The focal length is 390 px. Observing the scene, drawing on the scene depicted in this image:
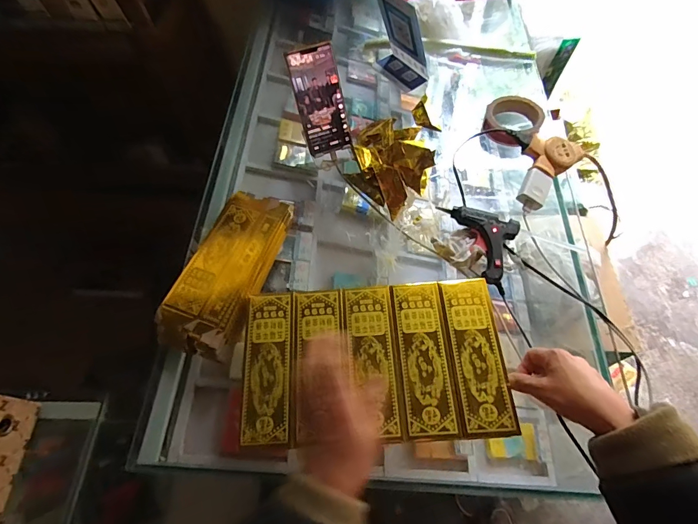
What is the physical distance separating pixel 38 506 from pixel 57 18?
102.8 cm

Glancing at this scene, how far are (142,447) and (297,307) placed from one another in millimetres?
260

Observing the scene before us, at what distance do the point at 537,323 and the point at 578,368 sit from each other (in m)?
0.33

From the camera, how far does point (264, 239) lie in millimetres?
588

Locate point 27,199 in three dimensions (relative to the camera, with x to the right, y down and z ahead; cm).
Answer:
(-123.8, -24.2, 149.7)

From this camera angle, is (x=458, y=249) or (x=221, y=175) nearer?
(x=458, y=249)

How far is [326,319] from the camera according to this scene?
1.680ft

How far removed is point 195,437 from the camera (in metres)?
0.52

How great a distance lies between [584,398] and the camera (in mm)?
379

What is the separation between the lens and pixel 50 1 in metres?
0.86

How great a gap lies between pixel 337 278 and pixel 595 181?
1427 millimetres

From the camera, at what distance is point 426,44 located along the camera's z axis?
818 millimetres

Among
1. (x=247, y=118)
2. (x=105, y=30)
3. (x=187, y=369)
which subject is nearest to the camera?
(x=187, y=369)

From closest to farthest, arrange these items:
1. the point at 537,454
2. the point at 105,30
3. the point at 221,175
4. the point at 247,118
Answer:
the point at 537,454, the point at 221,175, the point at 247,118, the point at 105,30

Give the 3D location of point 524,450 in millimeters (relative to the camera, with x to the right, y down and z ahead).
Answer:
(279, 300, 617)

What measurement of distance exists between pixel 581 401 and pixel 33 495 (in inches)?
34.19

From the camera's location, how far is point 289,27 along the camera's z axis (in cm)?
95.1

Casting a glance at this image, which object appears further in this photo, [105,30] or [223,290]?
[105,30]

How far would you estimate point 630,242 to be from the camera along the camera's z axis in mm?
1430

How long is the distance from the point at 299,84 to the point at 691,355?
4.812 feet

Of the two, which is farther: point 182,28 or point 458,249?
point 182,28

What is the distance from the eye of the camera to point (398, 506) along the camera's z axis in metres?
1.14

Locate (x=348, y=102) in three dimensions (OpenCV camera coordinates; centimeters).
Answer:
(-0.1, -37.1, 90.1)
